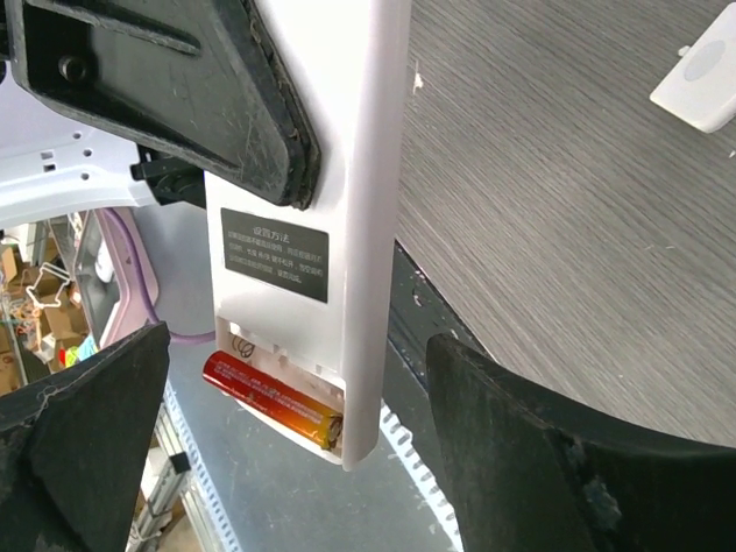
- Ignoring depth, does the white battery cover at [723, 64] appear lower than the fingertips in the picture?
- No.
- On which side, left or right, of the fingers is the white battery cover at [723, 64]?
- Right.
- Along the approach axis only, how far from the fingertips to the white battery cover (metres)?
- 0.143 m.
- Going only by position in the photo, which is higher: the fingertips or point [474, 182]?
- Point [474, 182].
